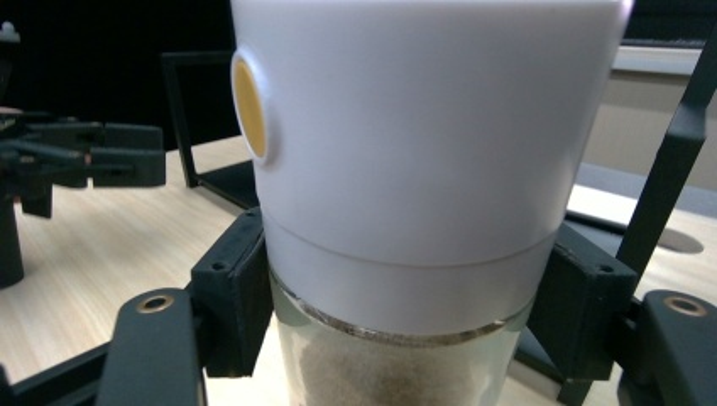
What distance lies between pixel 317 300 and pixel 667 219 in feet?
0.415

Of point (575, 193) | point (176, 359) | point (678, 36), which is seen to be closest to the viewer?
point (176, 359)

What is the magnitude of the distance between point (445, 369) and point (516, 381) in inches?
6.20

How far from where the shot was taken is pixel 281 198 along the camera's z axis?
0.193 ft

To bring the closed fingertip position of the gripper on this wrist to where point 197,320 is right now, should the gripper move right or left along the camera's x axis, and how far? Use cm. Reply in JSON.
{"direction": "left", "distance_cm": 3.9}

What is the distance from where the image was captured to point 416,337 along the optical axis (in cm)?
6.1

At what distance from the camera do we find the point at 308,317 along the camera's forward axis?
65 mm

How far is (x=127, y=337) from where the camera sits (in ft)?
0.192

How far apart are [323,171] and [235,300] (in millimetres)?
34

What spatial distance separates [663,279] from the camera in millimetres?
264

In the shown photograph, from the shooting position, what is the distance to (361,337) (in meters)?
0.062

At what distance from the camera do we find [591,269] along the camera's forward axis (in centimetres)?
6.9

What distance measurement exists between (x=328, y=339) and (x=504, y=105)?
0.155 feet

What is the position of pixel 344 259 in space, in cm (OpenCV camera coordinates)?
(-0.2, 0.8, 5.6)

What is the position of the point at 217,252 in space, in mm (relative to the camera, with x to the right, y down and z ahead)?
(-29, 10, 75)

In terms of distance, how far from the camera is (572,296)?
0.239 ft

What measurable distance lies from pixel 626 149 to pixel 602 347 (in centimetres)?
142.5

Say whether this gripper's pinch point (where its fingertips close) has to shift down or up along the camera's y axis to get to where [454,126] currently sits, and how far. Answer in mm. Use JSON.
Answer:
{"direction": "up", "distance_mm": 18}

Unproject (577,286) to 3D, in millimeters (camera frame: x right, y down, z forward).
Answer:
(43, 16, 71)

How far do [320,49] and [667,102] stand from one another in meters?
1.429

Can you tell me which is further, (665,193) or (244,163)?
(244,163)

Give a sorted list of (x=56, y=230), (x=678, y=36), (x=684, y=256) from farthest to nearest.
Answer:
1. (x=56, y=230)
2. (x=684, y=256)
3. (x=678, y=36)

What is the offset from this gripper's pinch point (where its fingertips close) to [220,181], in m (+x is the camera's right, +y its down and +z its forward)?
(-0.152, -0.032, 0.271)

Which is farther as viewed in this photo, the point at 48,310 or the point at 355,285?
the point at 48,310

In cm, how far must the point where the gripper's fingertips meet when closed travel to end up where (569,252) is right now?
5.1

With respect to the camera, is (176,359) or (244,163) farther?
(244,163)

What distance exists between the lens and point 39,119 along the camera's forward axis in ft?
0.930
